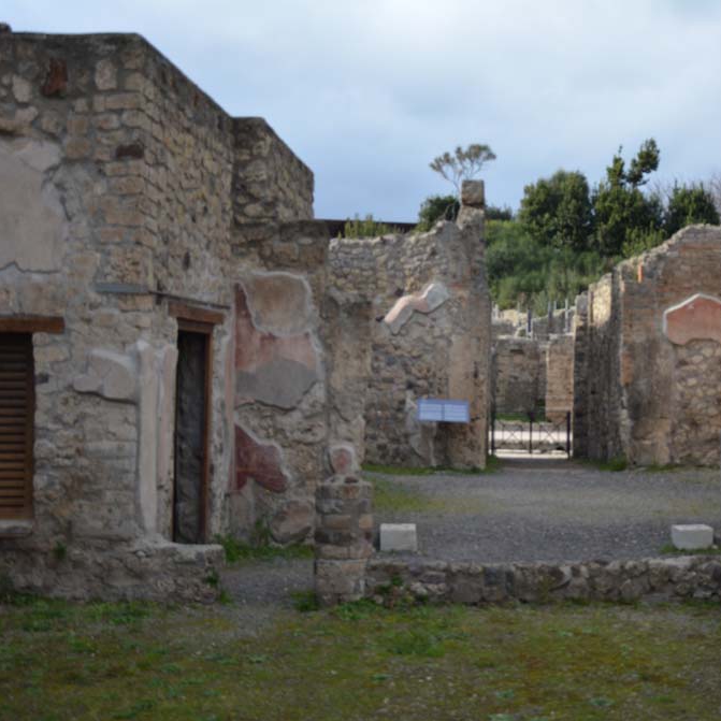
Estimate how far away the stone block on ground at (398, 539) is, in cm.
966.4
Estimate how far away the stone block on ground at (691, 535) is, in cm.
983.6
